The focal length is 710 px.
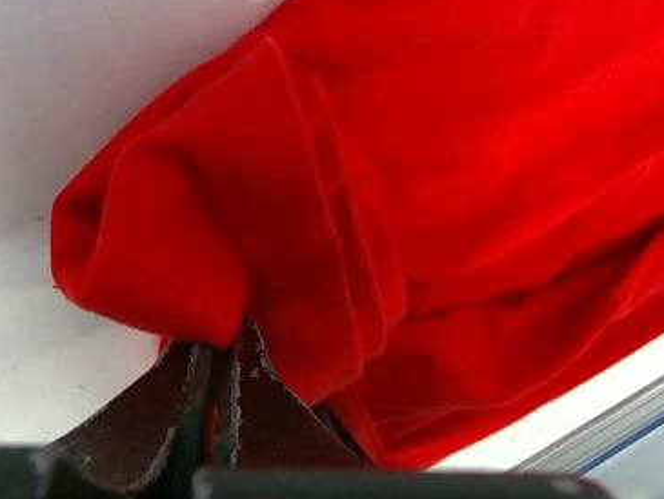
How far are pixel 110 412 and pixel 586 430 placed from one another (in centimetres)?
39.0

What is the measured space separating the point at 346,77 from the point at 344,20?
0.012 m

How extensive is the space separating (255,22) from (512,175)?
0.087m

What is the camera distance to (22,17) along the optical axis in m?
0.102

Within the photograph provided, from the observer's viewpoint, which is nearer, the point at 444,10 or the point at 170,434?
the point at 170,434

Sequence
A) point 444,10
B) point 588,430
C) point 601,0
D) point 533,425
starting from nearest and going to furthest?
point 444,10 → point 601,0 → point 533,425 → point 588,430

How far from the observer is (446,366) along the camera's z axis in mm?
220

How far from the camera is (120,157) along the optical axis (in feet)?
0.379

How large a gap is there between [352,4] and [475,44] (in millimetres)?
33

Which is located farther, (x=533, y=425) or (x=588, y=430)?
(x=588, y=430)

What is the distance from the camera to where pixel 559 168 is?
0.630 feet

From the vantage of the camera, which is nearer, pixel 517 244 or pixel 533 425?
pixel 517 244

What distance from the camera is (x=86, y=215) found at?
0.413 ft

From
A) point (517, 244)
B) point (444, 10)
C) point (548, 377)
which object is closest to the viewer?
point (444, 10)

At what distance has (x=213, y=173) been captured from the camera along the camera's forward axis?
12.5 centimetres

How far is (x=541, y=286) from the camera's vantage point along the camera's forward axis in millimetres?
243

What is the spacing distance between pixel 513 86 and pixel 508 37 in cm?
1.4

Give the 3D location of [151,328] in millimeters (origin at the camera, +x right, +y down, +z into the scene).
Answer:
(-32, 14, 125)

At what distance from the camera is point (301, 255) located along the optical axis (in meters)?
0.141

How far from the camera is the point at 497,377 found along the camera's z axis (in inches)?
8.99

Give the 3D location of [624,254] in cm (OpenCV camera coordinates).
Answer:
(10.0, 0.2, 25.5)

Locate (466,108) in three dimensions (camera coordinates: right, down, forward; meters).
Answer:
(0.029, -0.031, 0.159)

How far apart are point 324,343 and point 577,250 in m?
0.117
